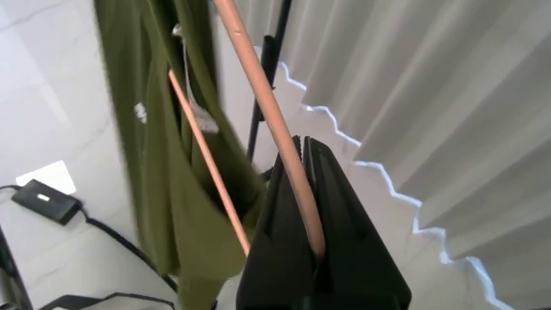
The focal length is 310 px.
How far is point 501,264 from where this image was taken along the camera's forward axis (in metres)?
1.176

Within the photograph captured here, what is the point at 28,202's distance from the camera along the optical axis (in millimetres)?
1123

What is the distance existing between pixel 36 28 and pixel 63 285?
1.445 meters

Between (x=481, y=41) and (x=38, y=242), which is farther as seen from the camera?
(x=38, y=242)

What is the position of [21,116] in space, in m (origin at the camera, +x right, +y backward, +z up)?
(-1.129, -1.341, 0.169)

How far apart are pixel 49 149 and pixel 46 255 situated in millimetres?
468

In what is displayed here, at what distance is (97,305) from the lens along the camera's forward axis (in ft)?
2.710

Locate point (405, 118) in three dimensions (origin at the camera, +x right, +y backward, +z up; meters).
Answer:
(0.535, -1.237, 0.149)

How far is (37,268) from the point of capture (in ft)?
3.366

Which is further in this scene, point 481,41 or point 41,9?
point 41,9

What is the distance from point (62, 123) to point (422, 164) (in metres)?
1.586

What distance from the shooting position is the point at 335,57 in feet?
4.633

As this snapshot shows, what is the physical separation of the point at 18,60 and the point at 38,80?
17.8 cm

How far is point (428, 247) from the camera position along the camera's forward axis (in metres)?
1.311

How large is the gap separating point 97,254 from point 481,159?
1409 mm

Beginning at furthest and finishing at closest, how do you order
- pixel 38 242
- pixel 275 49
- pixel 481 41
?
pixel 38 242
pixel 481 41
pixel 275 49

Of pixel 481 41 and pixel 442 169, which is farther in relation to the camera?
pixel 442 169

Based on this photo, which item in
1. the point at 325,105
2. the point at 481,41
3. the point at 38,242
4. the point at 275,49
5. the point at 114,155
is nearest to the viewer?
the point at 275,49

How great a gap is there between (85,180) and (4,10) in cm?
127.0

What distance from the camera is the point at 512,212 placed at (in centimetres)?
103.2

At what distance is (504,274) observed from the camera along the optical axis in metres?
1.179

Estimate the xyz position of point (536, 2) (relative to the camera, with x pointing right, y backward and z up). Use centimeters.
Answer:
(68.0, -77.6, 39.7)

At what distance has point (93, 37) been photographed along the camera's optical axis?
5.561ft
